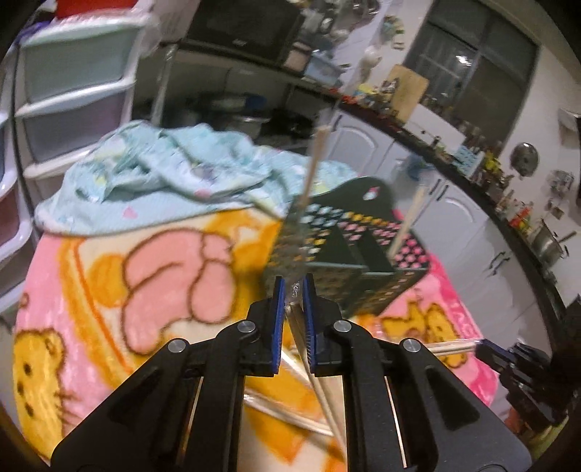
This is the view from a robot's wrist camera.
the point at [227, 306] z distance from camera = 22.7 cm
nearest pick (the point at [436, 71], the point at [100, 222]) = the point at [100, 222]
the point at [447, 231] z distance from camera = 121.9 cm
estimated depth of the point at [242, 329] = 7.6 cm
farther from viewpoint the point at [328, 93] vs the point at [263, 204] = the point at [328, 93]
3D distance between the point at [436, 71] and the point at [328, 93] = 131.1 cm
